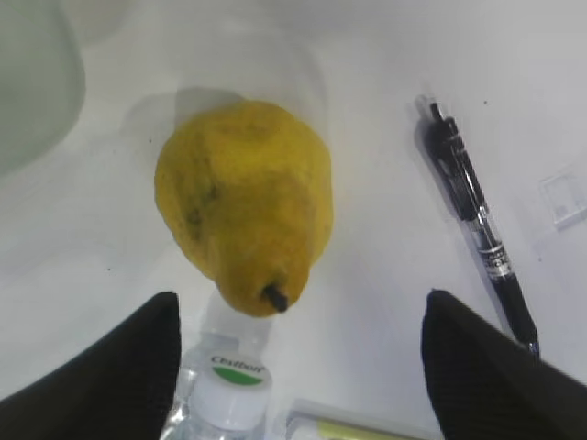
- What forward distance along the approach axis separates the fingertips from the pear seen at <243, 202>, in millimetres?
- The axial distance from the jaws to the pear seen at <243, 202> is 27 millimetres.
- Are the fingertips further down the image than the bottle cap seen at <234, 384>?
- No.
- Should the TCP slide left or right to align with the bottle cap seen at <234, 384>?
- Relative to my fingers, the bottle cap seen at <234, 384> is on my left.
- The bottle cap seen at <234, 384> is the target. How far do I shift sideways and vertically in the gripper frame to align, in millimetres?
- In the tool frame, pointing the fingers straight at the bottle cap seen at <234, 384> calls for a shift of 27 millimetres to the left and 61 millimetres down.
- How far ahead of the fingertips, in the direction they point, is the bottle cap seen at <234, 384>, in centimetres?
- Counting only the direction the gripper points, the bottle cap seen at <234, 384> is ahead of the jaw tips by 4.5 centimetres.
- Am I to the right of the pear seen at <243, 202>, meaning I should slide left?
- yes
